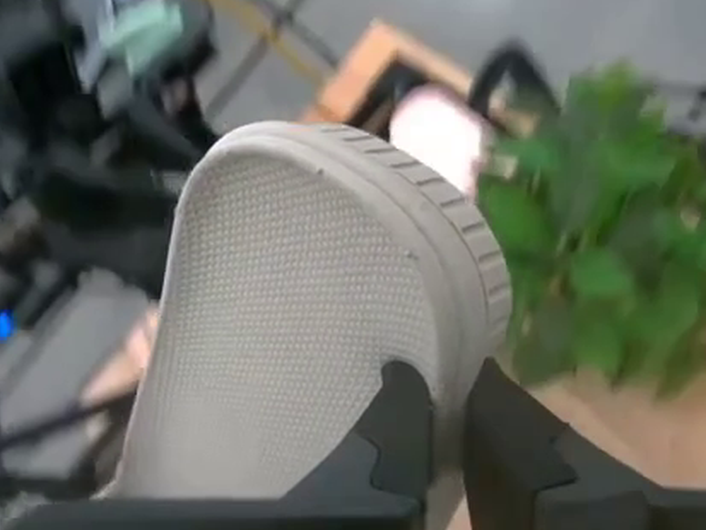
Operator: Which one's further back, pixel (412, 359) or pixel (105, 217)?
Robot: Pixel (105, 217)
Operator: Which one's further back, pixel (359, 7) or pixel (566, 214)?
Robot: Pixel (359, 7)
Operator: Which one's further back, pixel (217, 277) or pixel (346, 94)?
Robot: Pixel (346, 94)
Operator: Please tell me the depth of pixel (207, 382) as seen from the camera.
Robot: 0.141 metres
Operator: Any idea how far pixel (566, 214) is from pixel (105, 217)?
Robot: 0.266 metres
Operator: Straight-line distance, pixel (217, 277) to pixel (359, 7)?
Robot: 2.440 metres
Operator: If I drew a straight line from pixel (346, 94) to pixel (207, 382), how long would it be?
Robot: 0.699 metres
